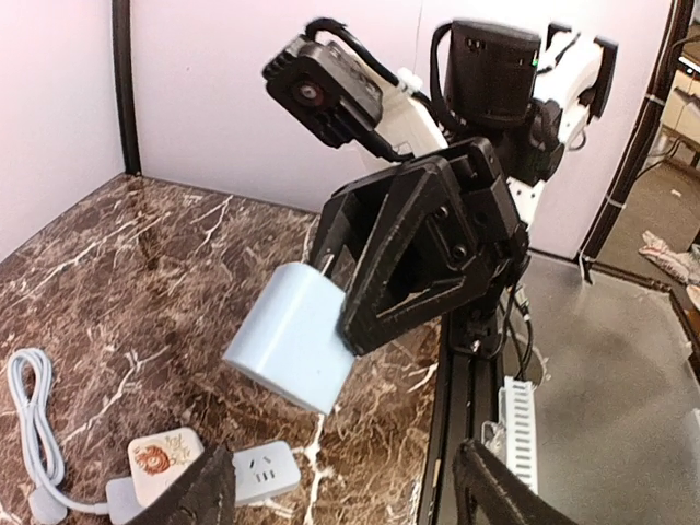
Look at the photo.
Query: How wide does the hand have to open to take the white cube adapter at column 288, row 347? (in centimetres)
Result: Approx. 4.1 cm
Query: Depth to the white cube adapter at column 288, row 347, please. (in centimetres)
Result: Approx. 12.0 cm
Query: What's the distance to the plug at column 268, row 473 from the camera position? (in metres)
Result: Approx. 0.284 m
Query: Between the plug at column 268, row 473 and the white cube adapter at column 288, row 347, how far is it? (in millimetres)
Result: Approx. 227 mm
